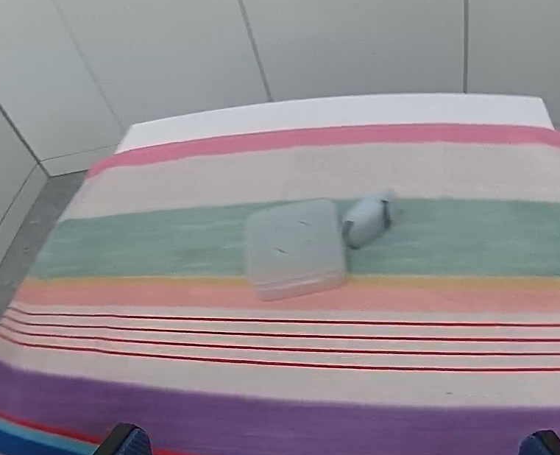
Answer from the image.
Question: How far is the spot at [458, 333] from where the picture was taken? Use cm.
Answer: The depth is 31.0 cm.

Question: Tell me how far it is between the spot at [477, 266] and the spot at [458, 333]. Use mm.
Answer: They're about 65 mm apart.

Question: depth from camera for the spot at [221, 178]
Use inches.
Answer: Its depth is about 19.3 in.

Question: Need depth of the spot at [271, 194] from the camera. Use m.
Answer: The depth is 0.454 m.

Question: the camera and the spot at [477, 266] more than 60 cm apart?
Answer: No.

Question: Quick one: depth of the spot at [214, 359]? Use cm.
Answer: Roughly 34.9 cm.

